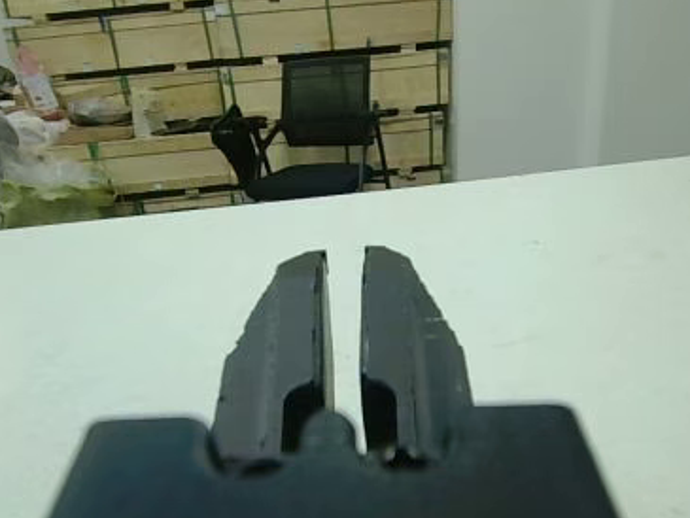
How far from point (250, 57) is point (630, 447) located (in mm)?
2641

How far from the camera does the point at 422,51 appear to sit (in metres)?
2.559

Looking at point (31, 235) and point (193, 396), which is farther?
point (31, 235)

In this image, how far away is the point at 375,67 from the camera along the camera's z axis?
2578mm

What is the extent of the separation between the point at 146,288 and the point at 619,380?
333 mm

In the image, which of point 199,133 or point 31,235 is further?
point 199,133

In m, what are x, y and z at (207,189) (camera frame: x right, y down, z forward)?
(-0.632, -0.315, 2.585)

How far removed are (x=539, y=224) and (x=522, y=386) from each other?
0.261 m

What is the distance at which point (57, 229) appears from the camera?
0.618 m

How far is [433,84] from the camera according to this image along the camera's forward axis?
261.1 cm

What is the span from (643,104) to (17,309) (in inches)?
109.27

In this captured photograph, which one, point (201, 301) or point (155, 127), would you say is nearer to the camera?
point (201, 301)

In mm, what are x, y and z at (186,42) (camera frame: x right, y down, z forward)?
(-738, -1004, 2658)

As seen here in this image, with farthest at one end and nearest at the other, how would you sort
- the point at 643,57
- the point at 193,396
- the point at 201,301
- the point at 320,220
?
the point at 643,57, the point at 320,220, the point at 201,301, the point at 193,396

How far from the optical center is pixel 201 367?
1.021ft

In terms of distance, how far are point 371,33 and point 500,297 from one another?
239.9cm

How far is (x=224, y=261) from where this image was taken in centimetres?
47.5

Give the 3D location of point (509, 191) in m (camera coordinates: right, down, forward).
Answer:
(0.175, -0.071, 0.600)

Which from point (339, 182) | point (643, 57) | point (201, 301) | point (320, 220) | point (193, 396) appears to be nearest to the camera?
point (193, 396)

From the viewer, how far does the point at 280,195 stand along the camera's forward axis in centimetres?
220.3

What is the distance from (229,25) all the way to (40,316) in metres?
2.442

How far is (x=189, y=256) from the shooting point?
0.500 m

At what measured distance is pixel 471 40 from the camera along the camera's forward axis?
2433 millimetres
